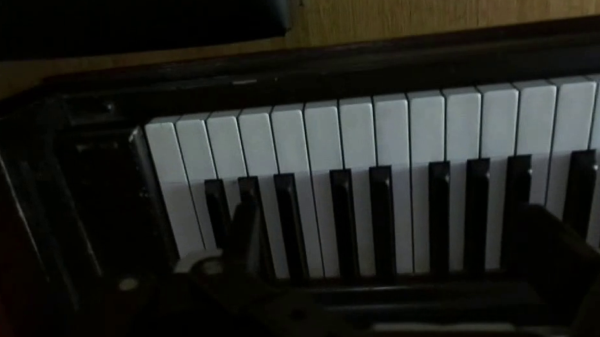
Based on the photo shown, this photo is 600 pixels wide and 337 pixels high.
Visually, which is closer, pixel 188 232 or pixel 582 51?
pixel 582 51

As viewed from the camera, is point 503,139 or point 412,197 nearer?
point 503,139

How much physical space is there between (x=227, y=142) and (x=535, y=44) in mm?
221

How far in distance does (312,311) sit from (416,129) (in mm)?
253

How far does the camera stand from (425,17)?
100.7 cm

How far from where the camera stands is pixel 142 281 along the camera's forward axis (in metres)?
0.107

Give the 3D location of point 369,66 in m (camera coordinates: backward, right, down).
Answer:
(-0.329, 0.048, -0.071)

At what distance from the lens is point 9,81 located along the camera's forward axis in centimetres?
110.2

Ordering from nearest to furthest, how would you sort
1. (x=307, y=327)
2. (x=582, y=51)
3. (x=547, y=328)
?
(x=307, y=327) < (x=582, y=51) < (x=547, y=328)

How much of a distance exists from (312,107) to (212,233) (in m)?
0.130

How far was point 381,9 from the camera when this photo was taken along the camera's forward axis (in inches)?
39.67

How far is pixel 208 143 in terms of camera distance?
342 mm

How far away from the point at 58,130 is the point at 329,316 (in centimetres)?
32.3

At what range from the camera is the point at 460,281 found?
365mm

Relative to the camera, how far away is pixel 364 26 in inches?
40.37

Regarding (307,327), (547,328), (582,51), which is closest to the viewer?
(307,327)

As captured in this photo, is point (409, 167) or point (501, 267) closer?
point (409, 167)

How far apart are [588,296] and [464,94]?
23.4 centimetres

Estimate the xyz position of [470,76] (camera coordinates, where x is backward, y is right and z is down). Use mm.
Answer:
(-324, 116, -63)

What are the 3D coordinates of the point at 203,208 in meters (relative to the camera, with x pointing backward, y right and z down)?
(-0.365, -0.074, 0.031)

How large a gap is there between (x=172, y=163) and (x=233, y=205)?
56mm

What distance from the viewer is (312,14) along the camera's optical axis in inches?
40.32

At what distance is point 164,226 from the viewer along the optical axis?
370 mm
